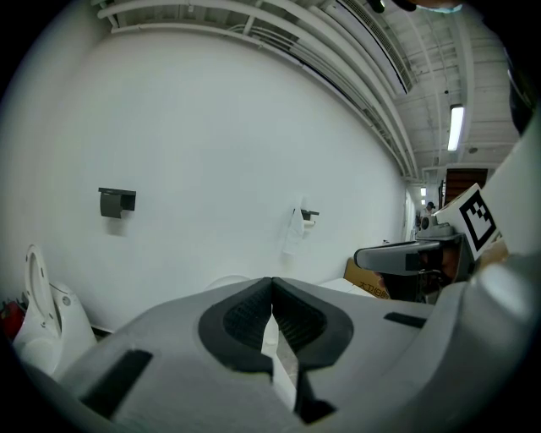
Q1. Let me know the depth of the spot at (317,107). (in centimetres)
A1. 97.3

Q2. Let me know the depth of the spot at (182,230). (in centimetres)
A2. 60.8

Q3. Let me know the depth of the spot at (212,102). (in centimetres)
A3. 59.4

Q4. Let me know the depth of the spot at (162,247). (in centimetres)
A4. 56.1

Q5. Let me know the depth of the spot at (354,238). (in centimetres)
A5. 138.3

Q6. Let me know the depth of the spot at (216,125). (in centimetres)
A6. 63.0

